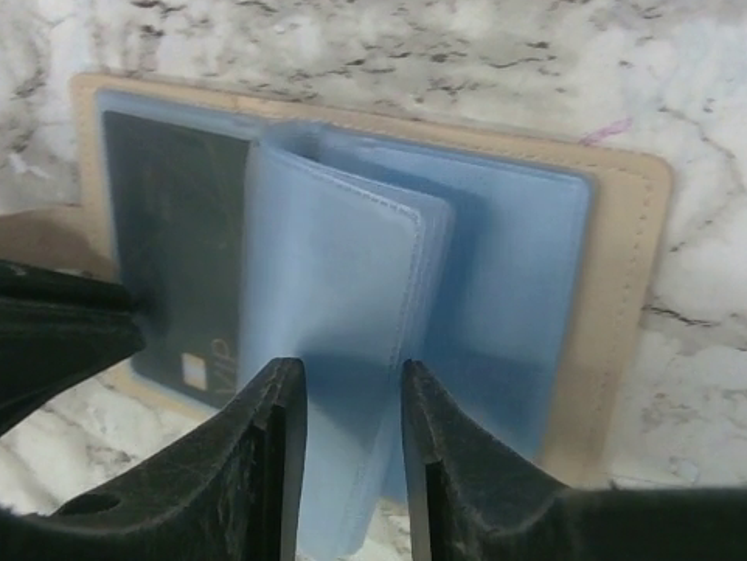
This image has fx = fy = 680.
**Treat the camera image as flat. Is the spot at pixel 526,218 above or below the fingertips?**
above

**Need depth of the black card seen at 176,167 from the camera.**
7.1 in

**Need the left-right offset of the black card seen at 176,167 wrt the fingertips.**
1.9 in left

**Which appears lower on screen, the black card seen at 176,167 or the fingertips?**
the fingertips

